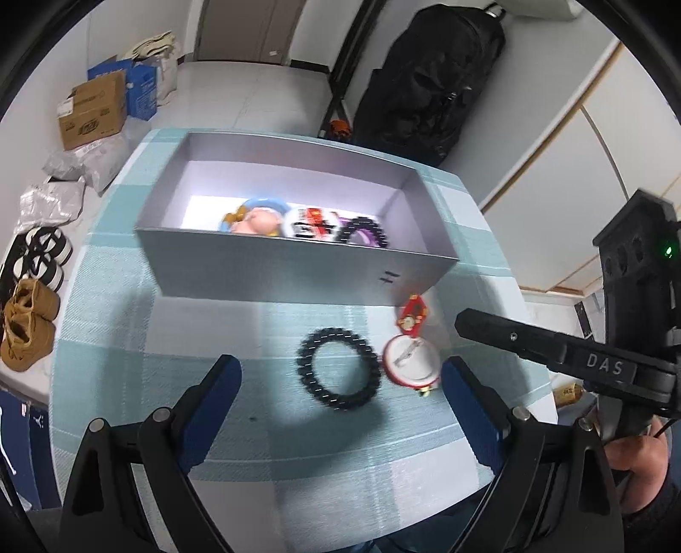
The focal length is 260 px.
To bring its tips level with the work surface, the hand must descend three centimetres.
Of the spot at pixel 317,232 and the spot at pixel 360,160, the spot at pixel 360,160 is higher.
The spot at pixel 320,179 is three centimetres above the work surface.
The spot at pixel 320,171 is four centimetres above the work surface.
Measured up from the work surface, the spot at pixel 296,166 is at four centimetres.
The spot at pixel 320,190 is two centimetres above the work surface.
